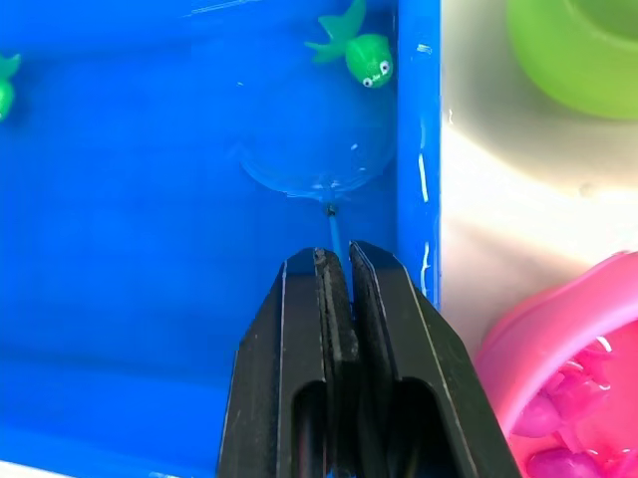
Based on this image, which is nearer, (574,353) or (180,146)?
(574,353)

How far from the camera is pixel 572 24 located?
131 mm

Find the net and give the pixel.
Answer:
[317, 164]

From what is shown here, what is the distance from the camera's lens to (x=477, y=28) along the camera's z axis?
6.79 inches

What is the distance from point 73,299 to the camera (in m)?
0.20

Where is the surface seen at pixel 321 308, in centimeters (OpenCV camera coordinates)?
(0.0, 1.2, 6.6)

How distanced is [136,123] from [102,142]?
0.02 m

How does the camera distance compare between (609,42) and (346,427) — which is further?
(609,42)

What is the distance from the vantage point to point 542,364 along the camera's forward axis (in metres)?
0.10

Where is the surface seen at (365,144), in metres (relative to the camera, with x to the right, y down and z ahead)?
(0.019, -0.038, 0.162)

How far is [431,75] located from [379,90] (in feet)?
0.23

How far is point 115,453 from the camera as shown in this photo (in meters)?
0.12

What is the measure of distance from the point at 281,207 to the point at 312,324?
4.28 inches

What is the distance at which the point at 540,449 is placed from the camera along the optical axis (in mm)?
145

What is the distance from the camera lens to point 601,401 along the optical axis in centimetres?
12.9

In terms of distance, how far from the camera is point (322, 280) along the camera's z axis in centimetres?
7.3

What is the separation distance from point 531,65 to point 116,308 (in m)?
0.21

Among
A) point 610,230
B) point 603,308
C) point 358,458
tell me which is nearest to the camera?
point 358,458
